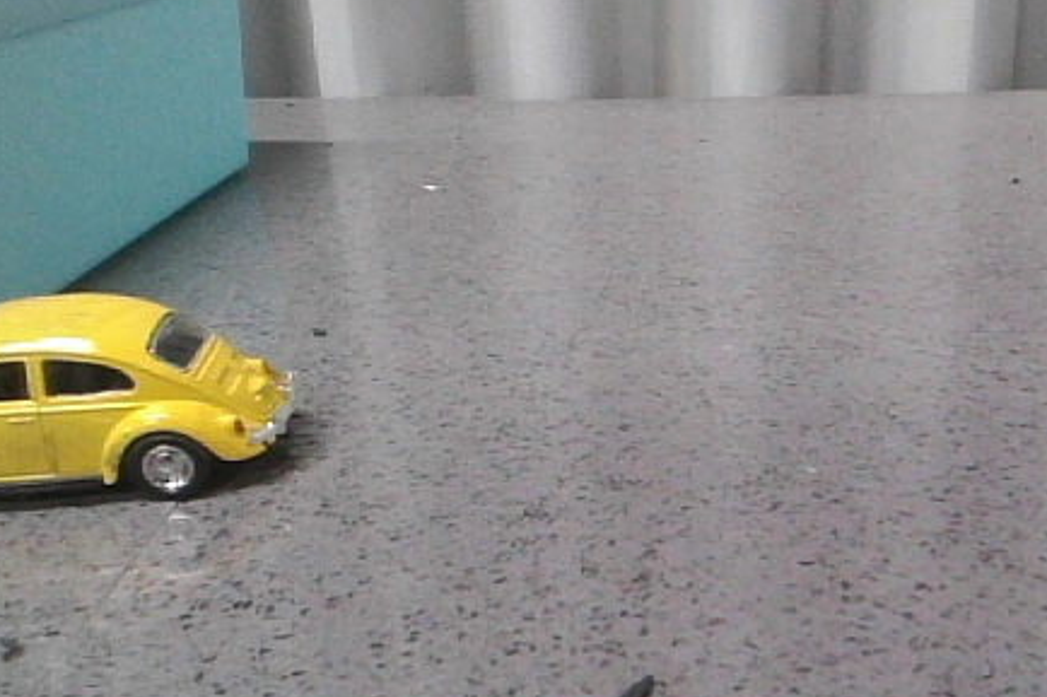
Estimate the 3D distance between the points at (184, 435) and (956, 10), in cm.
55.9
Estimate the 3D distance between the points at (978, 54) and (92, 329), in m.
0.577
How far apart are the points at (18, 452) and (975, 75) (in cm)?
59.2
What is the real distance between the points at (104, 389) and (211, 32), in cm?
30.6
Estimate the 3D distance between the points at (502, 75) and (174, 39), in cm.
29.0
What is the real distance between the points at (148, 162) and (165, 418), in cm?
23.3
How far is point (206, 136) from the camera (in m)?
0.517
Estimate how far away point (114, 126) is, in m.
0.437
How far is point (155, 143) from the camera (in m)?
0.474
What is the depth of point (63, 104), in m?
0.402
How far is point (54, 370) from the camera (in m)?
0.269
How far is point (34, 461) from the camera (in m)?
0.270
